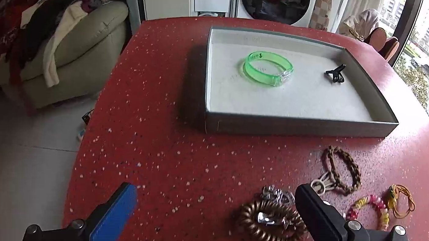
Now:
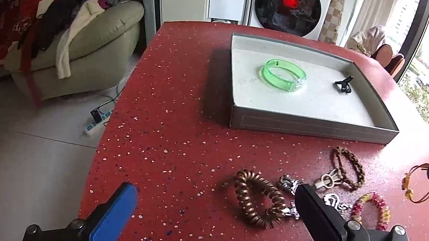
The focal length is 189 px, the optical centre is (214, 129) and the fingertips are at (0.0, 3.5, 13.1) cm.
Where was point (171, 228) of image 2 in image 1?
out of view
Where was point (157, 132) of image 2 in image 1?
[130, 144]
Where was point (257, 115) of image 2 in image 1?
[234, 119]
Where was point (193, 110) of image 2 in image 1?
[168, 117]
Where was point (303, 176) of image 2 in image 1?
[290, 184]
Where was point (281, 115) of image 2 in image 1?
[262, 117]
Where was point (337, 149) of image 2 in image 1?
[329, 149]
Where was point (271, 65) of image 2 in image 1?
[254, 58]
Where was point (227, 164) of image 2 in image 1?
[203, 176]
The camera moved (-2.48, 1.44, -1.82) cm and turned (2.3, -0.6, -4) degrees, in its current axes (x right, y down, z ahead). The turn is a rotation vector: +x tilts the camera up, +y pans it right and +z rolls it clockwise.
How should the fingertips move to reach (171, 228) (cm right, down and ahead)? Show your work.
In image 1: out of view, so can't triangulate
Estimated depth ≈ 14.6 cm
Right of the camera ≈ -3.8 cm
Down from the camera ≈ 8.7 cm
Offset = (right, down, depth) - fingertips = (-3.8, 8.7, 14.6) - (0.0, 3.5, 13.1) = (-3.8, 5.2, 1.5) cm
Between the fingers? no
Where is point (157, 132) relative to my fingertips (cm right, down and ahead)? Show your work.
In image 1: (130, 144)
Lens distortion: too large to triangulate
Estimated depth ≈ 21.1 cm
Right of the camera ≈ -6.6 cm
Down from the camera ≈ 0.3 cm
Offset = (right, down, depth) - fingertips = (-6.6, 0.3, 21.1) - (0.0, 3.5, 13.1) = (-6.6, -3.2, 8.0) cm
Between the fingers? no
